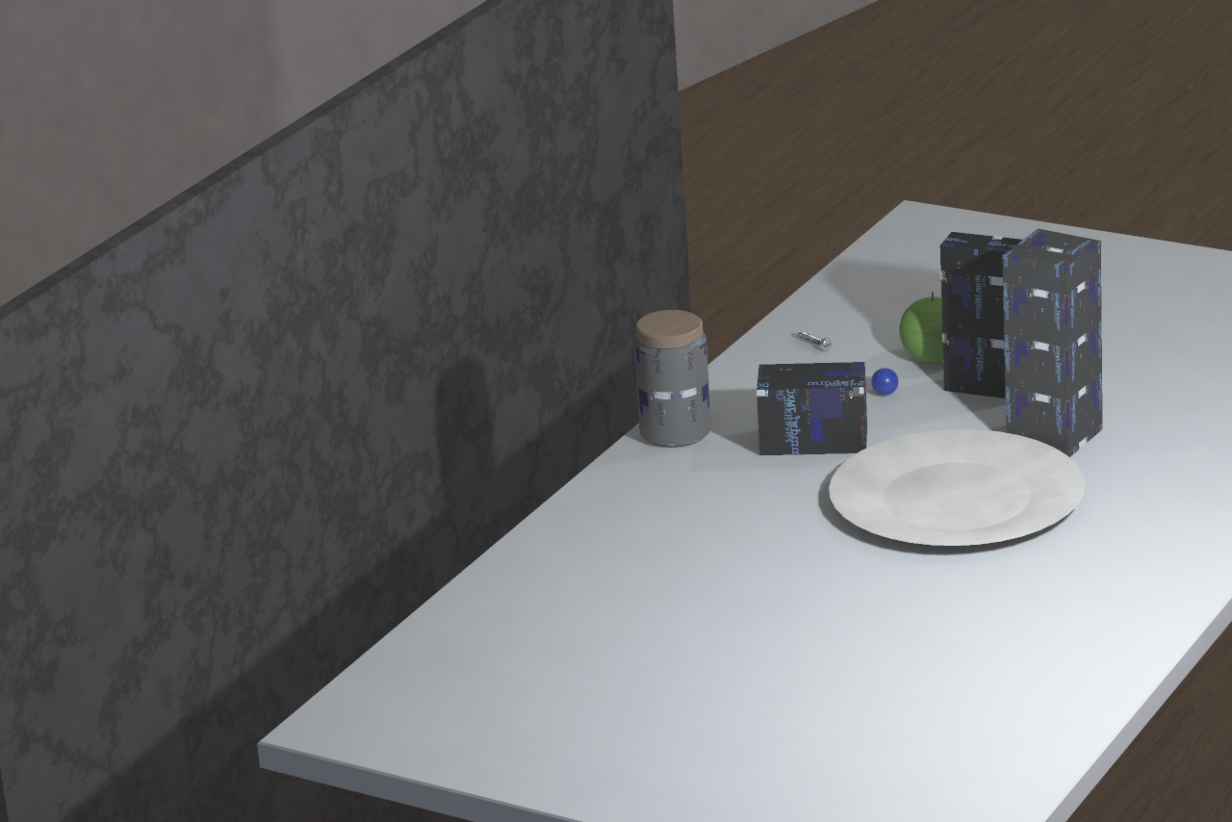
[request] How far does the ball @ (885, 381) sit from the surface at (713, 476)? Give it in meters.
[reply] It's about 0.25 metres.
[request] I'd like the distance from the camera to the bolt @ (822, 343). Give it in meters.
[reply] Estimated at 4.38 metres.
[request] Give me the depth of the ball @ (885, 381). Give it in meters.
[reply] Depth: 4.26 metres.
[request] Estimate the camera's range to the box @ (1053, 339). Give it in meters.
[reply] 4.06 metres.
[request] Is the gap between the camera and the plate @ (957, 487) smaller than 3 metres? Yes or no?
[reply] no
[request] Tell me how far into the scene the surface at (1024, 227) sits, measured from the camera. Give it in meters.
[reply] 4.67 metres, roughly.
